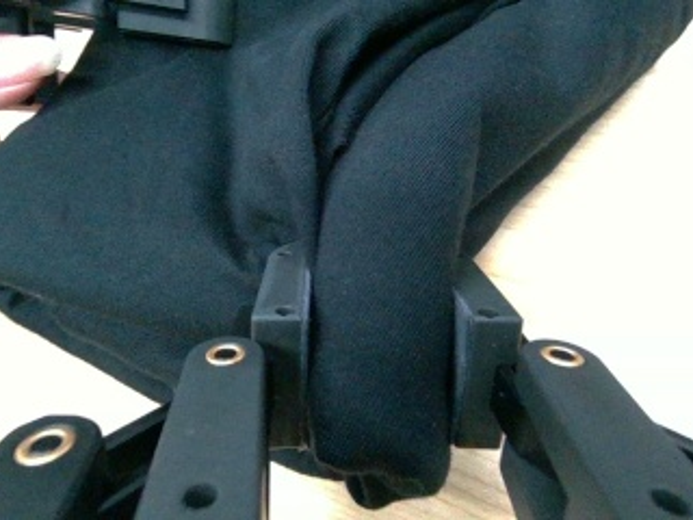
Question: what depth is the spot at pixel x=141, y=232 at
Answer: Roughly 0.099 m.

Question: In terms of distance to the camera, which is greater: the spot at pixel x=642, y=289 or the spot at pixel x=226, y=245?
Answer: The spot at pixel x=642, y=289 sits farther back.

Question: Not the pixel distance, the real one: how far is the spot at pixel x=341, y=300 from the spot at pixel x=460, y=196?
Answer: My estimate is 0.027 m.

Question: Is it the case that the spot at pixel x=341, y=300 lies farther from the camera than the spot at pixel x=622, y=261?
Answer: No.

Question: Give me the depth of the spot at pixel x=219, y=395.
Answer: It's about 0.062 m away.

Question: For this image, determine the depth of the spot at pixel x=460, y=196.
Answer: That's 0.081 m.

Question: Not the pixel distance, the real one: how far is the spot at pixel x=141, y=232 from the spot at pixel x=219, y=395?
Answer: I get 0.052 m.

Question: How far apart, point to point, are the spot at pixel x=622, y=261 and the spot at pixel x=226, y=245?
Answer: My estimate is 0.113 m.

